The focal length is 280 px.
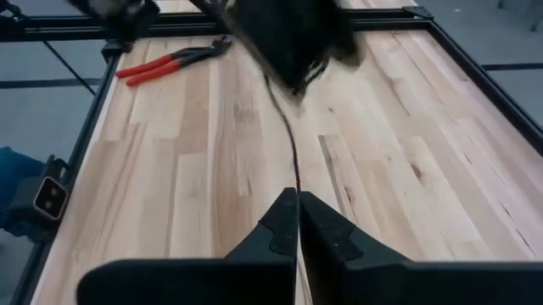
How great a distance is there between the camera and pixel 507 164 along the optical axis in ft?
1.410

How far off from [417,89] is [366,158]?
22.2cm

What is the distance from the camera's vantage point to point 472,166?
0.426m

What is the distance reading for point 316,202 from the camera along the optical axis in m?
0.092

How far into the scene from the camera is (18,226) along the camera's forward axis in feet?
1.037

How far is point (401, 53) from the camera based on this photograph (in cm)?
61.4

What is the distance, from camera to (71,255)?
32.0 centimetres

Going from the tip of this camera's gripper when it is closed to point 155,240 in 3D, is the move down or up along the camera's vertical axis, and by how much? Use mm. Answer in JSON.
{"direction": "down", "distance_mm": 88}

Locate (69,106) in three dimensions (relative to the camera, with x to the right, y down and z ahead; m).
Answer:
(-1.141, -0.269, 1.529)

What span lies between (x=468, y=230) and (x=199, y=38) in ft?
2.014

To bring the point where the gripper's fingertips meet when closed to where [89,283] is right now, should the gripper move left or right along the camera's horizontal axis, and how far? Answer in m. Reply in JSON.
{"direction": "left", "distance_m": 0.034}

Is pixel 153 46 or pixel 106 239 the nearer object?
pixel 106 239

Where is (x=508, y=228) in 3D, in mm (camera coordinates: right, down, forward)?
(316, 100, 364)

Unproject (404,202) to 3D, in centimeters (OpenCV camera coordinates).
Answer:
(18.4, 6.7, 38.2)

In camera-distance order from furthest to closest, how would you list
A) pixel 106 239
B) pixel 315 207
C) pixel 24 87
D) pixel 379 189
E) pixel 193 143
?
pixel 24 87
pixel 193 143
pixel 379 189
pixel 106 239
pixel 315 207

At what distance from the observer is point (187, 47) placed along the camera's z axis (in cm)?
59.0

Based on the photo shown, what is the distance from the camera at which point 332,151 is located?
43.3 centimetres

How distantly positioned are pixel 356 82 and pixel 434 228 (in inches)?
12.04

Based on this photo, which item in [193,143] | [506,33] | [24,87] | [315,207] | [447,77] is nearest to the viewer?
[315,207]

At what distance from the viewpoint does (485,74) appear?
54.7 centimetres

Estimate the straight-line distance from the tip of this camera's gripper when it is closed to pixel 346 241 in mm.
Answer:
44

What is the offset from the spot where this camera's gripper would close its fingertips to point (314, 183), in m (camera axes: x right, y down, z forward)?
(0.049, 0.024, 0.286)

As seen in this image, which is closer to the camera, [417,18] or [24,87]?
[417,18]

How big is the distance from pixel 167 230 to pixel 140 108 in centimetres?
24.0

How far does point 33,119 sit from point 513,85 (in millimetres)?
2973

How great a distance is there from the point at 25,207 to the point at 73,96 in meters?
1.602

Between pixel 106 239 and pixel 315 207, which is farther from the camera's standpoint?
pixel 106 239
